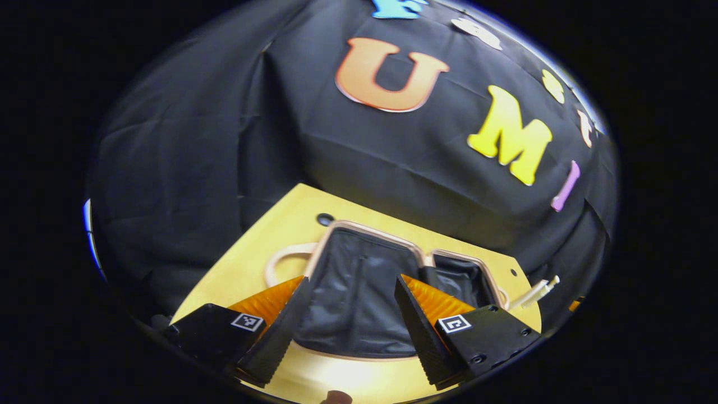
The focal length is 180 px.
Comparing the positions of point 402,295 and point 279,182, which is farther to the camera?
point 279,182

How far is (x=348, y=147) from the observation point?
484 mm

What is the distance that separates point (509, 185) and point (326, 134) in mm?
643

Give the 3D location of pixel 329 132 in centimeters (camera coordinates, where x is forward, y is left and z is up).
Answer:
(46.7, 8.2, 23.4)

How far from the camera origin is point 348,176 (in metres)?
0.528

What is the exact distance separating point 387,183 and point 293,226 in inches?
12.08

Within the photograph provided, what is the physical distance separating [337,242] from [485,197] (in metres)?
0.511

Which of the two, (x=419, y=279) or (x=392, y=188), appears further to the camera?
(x=392, y=188)

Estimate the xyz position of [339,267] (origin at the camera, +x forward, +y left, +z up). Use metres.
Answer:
(0.274, 0.031, -0.118)

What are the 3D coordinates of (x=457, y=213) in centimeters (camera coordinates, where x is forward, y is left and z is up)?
(53.6, -33.7, -3.6)

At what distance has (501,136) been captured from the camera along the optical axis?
39.0 centimetres

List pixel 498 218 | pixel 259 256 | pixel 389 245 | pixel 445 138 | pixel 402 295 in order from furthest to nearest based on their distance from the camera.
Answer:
pixel 498 218 → pixel 445 138 → pixel 389 245 → pixel 259 256 → pixel 402 295

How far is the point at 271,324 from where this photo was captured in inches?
2.49

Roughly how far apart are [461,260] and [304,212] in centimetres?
43.0

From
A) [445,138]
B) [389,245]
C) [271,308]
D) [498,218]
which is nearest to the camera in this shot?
[271,308]

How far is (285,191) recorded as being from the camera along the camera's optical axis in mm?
587

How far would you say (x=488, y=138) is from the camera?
0.405 m

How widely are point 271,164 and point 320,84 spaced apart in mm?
333

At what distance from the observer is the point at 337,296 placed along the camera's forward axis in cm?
22.3

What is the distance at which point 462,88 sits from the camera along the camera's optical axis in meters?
0.351

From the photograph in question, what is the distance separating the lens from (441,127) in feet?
1.388

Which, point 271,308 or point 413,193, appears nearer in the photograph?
point 271,308

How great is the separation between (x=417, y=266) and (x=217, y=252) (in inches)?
27.92
